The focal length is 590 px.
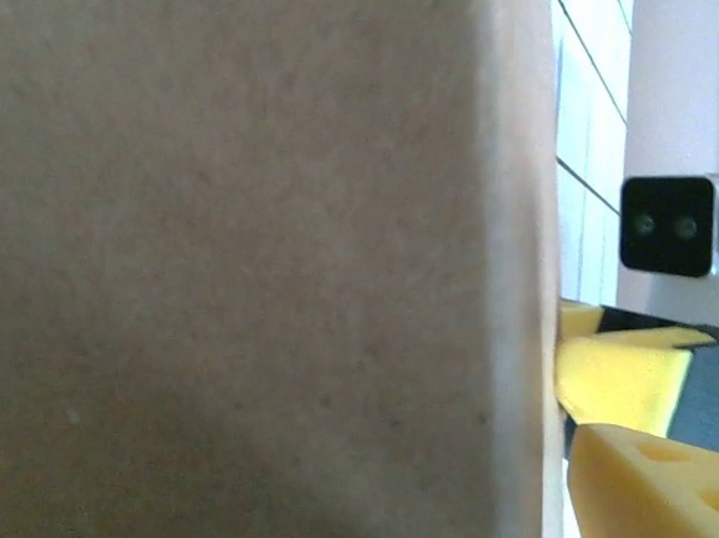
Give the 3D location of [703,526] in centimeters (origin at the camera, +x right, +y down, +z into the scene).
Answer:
(3.7, 2.7, 6.4)

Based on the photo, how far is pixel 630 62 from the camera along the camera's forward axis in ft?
2.285

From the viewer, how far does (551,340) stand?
0.182 m

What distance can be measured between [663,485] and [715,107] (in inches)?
28.09

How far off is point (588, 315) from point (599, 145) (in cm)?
32.7

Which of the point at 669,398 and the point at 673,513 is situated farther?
the point at 669,398

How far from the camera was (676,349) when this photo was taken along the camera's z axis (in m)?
0.177

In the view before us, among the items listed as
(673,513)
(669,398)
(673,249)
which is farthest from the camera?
(673,249)

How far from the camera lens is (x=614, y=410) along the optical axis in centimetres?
17.8

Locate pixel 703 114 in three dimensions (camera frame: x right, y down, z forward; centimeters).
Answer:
(38.7, -17.4, 65.7)

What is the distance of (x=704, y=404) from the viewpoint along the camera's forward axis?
0.184 m

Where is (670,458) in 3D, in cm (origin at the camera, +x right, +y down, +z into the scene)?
(4.2, 2.5, 8.0)

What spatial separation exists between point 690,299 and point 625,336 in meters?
0.073

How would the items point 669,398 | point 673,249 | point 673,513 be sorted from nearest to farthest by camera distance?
1. point 673,513
2. point 669,398
3. point 673,249

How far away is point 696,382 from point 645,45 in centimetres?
63.9

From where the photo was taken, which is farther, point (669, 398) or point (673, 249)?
point (673, 249)

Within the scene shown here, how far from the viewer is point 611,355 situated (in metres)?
0.180

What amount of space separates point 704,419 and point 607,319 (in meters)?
0.062

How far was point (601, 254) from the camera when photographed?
21.20 inches

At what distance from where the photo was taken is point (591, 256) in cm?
49.9

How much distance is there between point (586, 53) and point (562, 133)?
0.098 meters

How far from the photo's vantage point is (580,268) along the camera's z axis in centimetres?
46.6

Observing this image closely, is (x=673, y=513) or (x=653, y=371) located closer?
(x=673, y=513)
